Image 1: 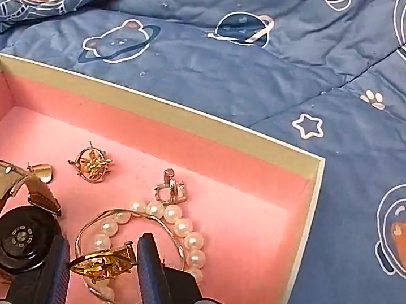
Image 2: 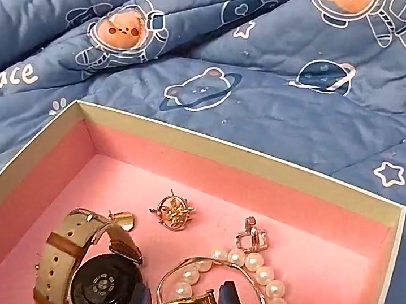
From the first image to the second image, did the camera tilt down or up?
Up
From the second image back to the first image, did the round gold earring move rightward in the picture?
No
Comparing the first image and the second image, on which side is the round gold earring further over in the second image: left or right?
Right
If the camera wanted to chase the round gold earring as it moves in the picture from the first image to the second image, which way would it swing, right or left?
Right
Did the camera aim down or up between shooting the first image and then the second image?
Up
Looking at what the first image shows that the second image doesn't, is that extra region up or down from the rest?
Down
